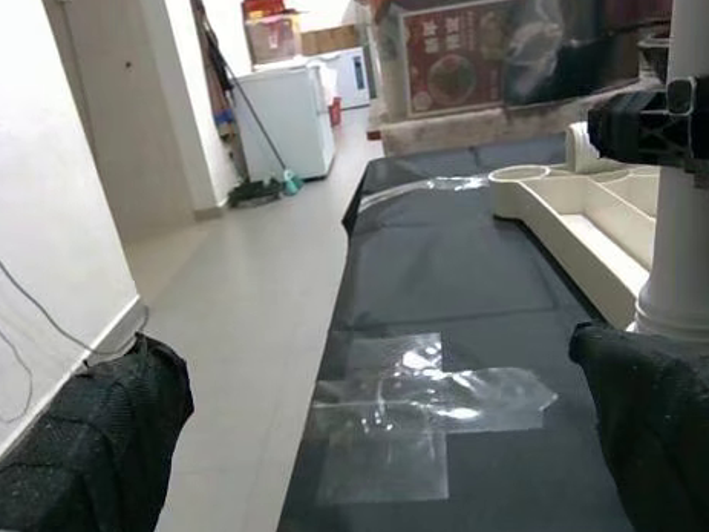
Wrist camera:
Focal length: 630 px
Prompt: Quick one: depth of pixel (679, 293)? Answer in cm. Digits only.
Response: 25.6

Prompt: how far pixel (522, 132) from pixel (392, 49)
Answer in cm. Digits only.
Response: 28.8

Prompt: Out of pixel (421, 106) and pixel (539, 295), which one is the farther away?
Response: pixel (421, 106)

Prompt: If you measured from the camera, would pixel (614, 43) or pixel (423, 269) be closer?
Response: pixel (423, 269)

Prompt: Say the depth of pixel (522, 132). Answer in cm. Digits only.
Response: 110.8

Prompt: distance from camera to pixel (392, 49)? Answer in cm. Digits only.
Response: 117.0

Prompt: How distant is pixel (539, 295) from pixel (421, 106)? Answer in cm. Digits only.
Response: 84.3

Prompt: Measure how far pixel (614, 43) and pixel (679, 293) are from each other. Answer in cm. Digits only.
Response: 102.1

